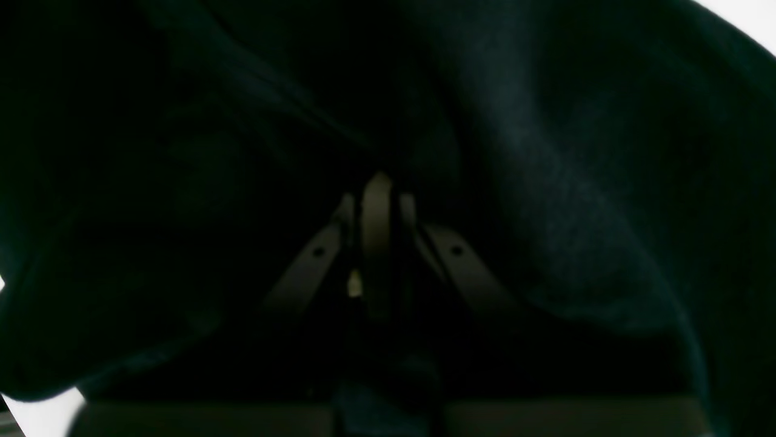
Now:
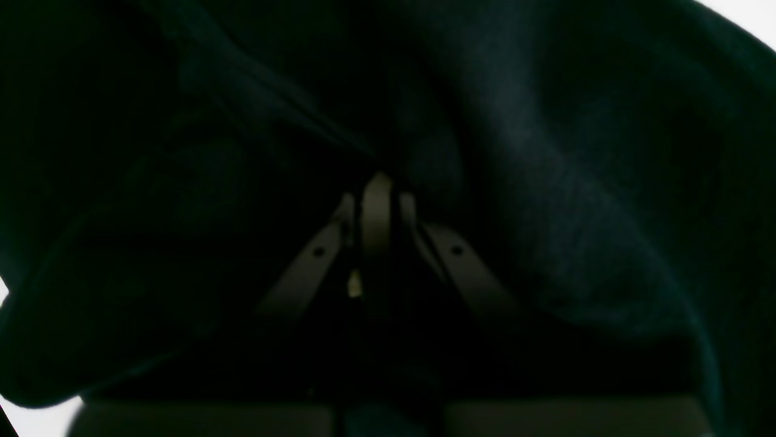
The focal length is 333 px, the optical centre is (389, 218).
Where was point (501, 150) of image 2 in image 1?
moved
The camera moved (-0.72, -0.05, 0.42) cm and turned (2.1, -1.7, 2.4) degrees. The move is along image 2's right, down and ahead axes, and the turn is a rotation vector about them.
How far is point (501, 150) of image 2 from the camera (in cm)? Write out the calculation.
Same point in image 1: it moved, so can't triangulate
Estimated depth: about 9.6 cm
